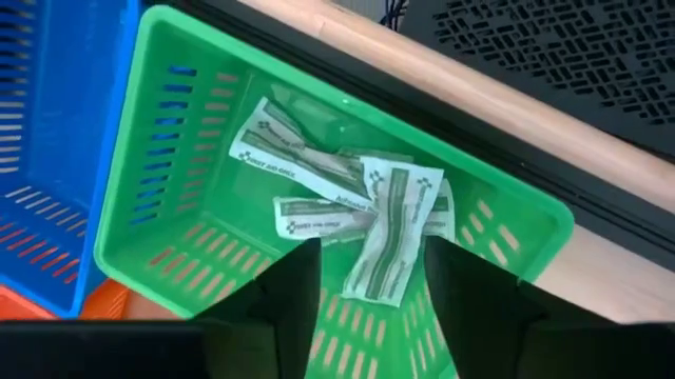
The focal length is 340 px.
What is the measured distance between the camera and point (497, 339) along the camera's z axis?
2.61 inches

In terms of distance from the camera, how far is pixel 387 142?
15.9 centimetres

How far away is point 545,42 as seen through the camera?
1.192 ft

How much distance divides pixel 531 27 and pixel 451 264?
0.384 meters

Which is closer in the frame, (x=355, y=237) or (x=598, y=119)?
(x=355, y=237)

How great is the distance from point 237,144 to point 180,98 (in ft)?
0.105

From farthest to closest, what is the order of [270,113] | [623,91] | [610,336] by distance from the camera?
1. [623,91]
2. [270,113]
3. [610,336]

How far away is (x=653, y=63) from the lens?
34.8 centimetres

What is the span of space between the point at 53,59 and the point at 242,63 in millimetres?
113

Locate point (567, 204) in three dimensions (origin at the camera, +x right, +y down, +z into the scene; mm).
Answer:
(90, 5, 133)

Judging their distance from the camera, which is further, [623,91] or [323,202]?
[623,91]

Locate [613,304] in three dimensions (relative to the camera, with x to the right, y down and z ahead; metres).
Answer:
(0.127, 0.053, 0.156)

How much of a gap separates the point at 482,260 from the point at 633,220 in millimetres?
89

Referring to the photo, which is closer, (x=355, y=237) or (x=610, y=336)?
(x=610, y=336)

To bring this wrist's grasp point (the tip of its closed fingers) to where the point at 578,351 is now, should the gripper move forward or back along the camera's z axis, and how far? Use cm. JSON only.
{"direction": "back", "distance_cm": 6.3}

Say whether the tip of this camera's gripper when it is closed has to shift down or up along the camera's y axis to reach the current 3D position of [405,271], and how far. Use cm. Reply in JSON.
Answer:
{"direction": "down", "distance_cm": 2.1}

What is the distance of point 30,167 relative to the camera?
0.669ft

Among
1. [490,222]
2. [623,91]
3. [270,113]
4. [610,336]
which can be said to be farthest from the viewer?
[623,91]

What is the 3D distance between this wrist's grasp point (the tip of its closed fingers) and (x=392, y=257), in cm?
6.0

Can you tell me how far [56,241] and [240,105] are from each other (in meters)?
0.130

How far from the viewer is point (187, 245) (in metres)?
0.172

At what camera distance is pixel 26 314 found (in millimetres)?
173

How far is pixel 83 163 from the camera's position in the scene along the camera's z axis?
0.658 feet

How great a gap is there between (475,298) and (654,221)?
0.346ft

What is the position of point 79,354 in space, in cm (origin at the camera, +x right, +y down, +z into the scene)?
(-2.7, 1.7, 3.6)

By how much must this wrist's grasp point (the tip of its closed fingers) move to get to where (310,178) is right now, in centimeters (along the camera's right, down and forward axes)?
(-2.3, -2.4, 5.1)

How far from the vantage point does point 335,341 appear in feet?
0.538
